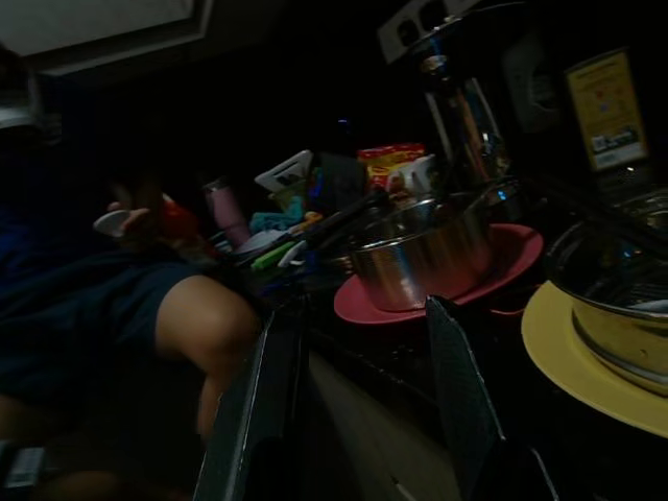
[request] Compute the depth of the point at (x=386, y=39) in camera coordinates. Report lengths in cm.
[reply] 94.4
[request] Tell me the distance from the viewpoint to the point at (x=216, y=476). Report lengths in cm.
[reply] 6.1
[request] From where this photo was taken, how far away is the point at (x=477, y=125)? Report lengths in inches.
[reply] 22.3
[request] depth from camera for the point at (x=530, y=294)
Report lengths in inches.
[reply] 12.9
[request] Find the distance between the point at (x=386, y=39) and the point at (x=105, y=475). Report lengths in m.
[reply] 1.045
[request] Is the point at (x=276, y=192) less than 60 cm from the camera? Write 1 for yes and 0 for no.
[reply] 0
